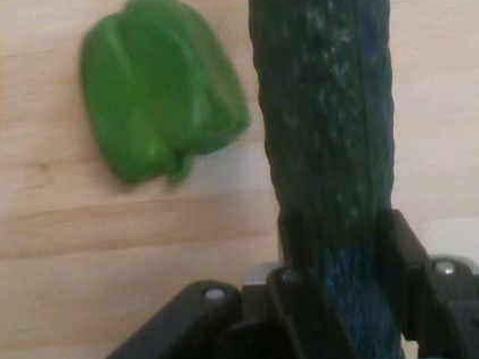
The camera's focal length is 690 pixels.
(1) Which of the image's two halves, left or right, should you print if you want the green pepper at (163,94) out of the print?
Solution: Right.
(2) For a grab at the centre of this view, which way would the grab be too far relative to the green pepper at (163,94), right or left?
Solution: Right.
